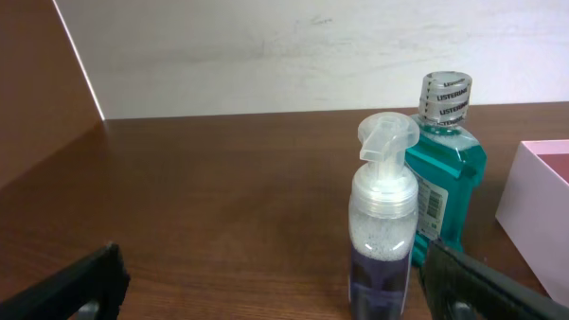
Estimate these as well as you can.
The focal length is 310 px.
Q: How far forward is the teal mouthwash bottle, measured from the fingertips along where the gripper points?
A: 13.0 cm.
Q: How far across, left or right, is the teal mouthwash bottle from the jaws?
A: 12.6 cm right.
